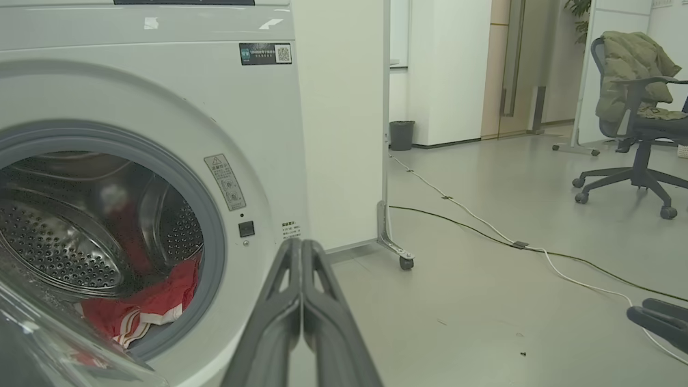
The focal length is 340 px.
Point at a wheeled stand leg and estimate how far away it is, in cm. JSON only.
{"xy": [407, 260], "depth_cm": 126.6}
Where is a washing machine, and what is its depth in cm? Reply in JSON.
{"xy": [55, 57], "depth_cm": 31.6}
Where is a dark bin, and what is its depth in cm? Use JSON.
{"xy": [398, 126], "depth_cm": 338.6}
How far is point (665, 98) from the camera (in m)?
1.755
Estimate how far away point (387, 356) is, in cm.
86.8
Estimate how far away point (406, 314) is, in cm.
102.2
